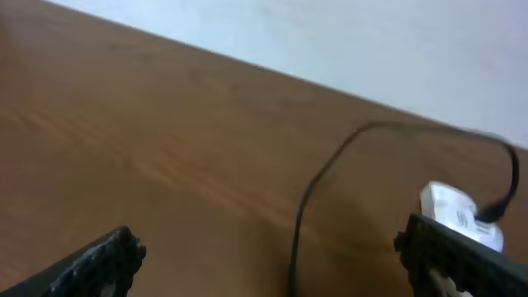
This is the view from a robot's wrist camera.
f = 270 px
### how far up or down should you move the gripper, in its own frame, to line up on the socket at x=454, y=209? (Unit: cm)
Down: 11.8 centimetres

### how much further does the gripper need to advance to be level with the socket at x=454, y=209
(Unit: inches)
6.8 inches

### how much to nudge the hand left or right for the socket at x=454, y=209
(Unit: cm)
Right: 21.7 centimetres

